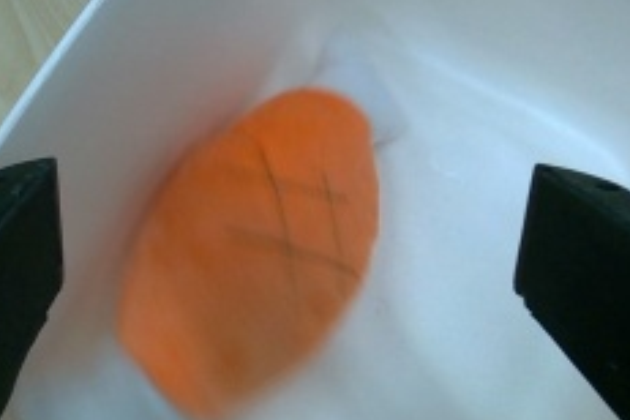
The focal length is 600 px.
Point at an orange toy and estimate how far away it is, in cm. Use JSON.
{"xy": [257, 233], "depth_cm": 19.8}
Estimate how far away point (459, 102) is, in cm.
26.8
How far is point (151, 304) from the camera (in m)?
0.196
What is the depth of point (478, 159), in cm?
25.9
